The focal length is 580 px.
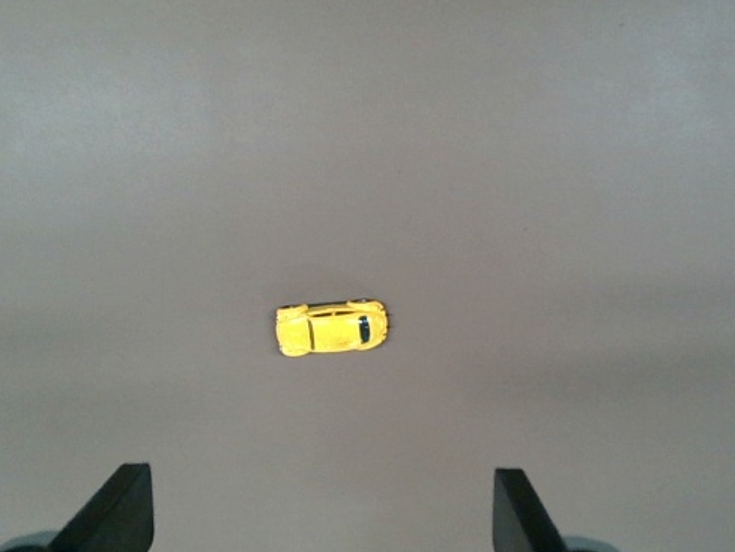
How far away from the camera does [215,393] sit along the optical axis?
584 mm

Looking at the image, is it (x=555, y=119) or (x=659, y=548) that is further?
(x=659, y=548)

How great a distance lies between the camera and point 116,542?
129mm

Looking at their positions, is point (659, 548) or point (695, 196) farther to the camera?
point (659, 548)

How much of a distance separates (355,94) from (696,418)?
17.86 inches

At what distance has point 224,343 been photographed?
575mm

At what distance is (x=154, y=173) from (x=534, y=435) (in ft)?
1.470

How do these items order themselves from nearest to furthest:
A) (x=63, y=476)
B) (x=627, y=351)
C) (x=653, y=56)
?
(x=653, y=56) < (x=627, y=351) < (x=63, y=476)

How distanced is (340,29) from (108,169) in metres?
0.253

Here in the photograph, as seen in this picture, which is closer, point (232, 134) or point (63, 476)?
point (232, 134)

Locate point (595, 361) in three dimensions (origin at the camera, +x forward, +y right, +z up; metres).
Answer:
(0.562, 0.221, -0.083)

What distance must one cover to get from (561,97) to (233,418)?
1.446 feet

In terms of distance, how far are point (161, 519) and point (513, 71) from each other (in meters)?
0.568

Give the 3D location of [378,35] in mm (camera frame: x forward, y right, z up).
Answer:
(518, 9, 216)

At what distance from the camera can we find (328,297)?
1.846 ft

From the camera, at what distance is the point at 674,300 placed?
549mm

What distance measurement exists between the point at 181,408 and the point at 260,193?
233mm

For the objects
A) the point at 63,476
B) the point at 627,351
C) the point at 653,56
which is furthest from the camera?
the point at 63,476

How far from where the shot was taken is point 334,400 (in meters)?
0.581

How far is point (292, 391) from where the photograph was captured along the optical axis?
1.907ft

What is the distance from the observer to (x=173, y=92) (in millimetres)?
533

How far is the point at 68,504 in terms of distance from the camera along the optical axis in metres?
0.612

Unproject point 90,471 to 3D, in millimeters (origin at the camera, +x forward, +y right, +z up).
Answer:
(604, -289, -204)
